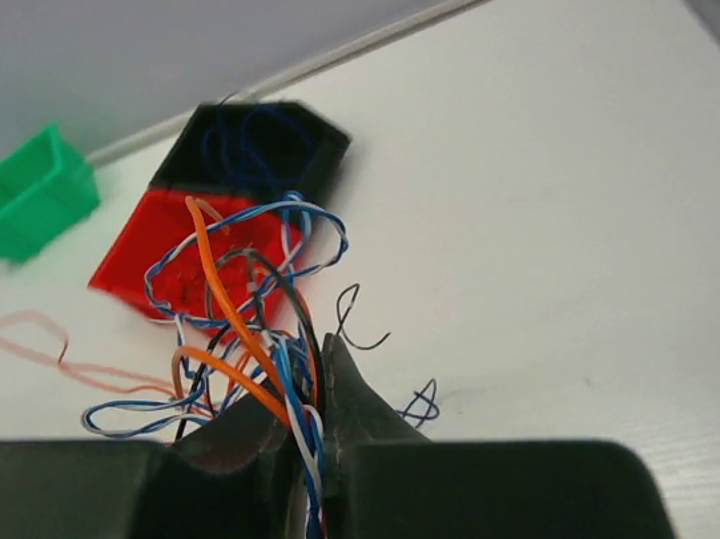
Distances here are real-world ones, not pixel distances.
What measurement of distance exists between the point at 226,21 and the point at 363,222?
1.086 feet

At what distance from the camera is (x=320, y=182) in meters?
0.516

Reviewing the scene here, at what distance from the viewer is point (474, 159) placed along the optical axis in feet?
1.658

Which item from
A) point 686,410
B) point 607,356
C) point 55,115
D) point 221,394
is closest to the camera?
point 686,410

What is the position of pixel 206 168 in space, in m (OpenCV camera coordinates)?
(-0.168, -0.111, 0.572)

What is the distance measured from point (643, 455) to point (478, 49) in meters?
0.436

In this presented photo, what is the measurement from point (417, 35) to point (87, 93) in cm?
44.5

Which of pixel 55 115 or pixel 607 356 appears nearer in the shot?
pixel 607 356

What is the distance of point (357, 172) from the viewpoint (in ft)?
1.812

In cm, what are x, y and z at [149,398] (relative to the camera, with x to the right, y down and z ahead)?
(-20.6, 12.6, 50.1)

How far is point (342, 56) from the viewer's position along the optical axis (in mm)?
676

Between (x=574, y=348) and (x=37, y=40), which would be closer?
(x=574, y=348)

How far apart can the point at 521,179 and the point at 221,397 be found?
0.333 metres

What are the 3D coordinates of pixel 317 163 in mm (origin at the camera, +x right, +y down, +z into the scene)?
(-42, -104, 516)

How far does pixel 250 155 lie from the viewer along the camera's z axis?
1.900ft

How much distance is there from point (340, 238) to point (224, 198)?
0.116 m

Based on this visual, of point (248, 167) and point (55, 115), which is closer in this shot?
point (248, 167)

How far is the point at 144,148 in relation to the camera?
2.436ft

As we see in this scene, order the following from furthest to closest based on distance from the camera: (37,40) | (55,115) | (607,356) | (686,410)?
(55,115) → (37,40) → (607,356) → (686,410)

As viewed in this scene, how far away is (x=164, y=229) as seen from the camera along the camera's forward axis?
554 mm

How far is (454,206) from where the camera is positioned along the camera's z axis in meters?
0.486

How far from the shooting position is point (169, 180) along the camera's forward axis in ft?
1.783

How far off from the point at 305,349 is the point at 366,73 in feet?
1.843
